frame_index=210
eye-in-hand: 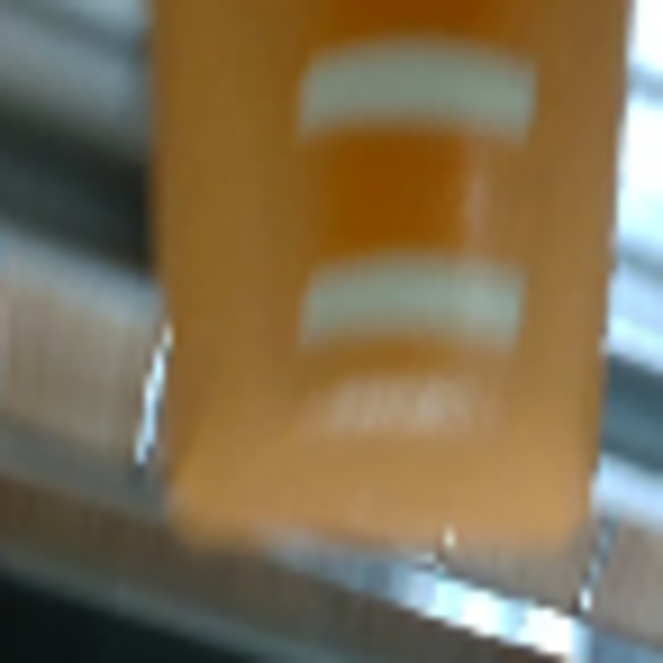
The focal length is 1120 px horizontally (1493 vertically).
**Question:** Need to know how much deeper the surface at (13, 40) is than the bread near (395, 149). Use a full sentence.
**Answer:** The surface at (13, 40) is more remote from the camera than the bread near (395, 149) by 7.4 cm.

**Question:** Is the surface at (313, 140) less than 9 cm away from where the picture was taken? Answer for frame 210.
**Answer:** No

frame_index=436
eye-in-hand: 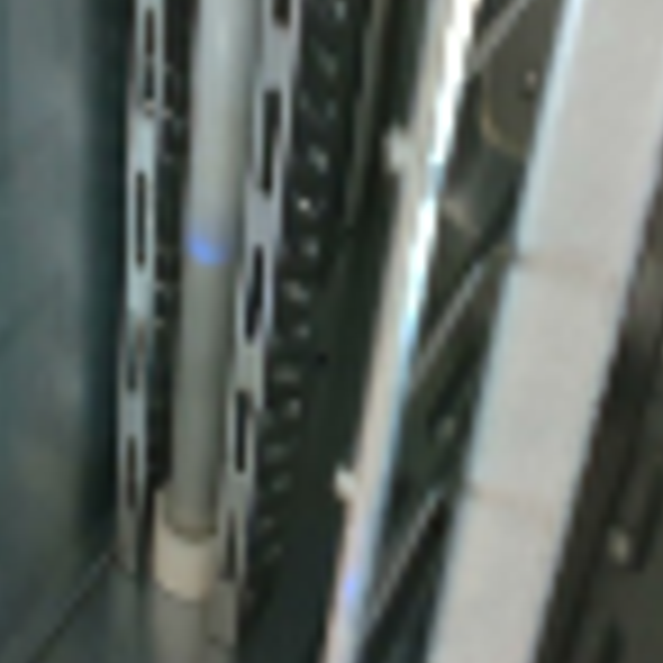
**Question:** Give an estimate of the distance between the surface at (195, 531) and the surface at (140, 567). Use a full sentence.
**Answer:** The estimated distance from the surface at (140, 567) to the surface at (195, 531) is 1.4 cm.

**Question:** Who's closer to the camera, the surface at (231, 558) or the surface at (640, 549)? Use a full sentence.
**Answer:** Out of the surface at (231, 558) and the surface at (640, 549), closest to the camera is the surface at (231, 558).

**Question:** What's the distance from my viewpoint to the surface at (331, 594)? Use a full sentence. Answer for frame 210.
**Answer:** The image puts the surface at (331, 594) at a depth of 24.6 cm.

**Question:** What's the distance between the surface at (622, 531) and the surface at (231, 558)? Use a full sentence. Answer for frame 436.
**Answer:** In the real scene, the surface at (622, 531) and the surface at (231, 558) are separated by 9.6 cm, point to point.

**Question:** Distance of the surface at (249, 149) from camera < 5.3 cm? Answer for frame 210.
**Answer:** No

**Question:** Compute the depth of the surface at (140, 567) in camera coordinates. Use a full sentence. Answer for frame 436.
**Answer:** The camera is separated from the surface at (140, 567) by 23.4 cm.

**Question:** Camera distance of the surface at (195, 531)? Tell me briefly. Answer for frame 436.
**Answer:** The scene depth at the surface at (195, 531) is 23.0 cm.

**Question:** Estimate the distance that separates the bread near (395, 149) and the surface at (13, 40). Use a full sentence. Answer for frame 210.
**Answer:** The actual distance between the bread near (395, 149) and the surface at (13, 40) is close to 9.6 cm.

